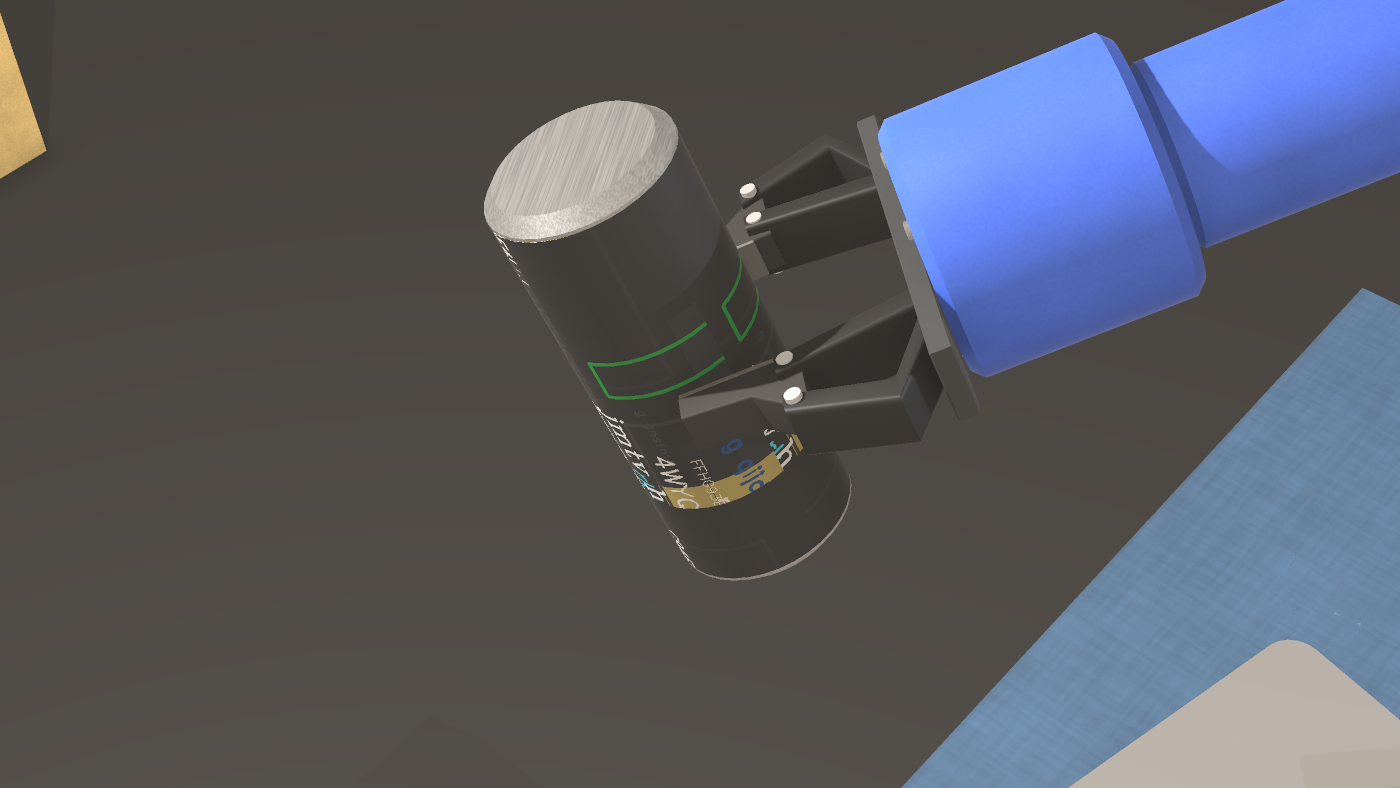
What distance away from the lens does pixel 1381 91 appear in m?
0.484

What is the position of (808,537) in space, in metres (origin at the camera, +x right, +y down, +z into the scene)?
(0.030, 0.039, 0.553)

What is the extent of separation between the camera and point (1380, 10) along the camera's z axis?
0.486m

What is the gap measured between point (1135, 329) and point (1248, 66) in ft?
4.689

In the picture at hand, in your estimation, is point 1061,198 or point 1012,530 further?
point 1012,530

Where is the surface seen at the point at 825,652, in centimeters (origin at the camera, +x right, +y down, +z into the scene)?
(10.3, 21.1, 164.5)

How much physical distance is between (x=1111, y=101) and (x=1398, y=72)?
0.225ft

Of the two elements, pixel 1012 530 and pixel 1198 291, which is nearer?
pixel 1198 291

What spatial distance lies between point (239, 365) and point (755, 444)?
1.434 metres

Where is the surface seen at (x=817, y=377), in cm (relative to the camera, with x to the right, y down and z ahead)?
(2.9, -0.4, 50.5)

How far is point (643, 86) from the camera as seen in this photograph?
85.44 inches

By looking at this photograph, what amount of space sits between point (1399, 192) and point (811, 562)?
0.763 metres

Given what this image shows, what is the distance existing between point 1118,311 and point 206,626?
1.302 metres

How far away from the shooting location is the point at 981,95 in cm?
50.5

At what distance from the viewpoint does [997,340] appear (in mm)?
504

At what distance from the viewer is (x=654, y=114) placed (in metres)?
0.501

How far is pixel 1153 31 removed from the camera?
7.263 ft

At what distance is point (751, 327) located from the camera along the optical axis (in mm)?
521

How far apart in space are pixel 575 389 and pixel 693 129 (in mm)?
392

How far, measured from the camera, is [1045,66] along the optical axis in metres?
0.503
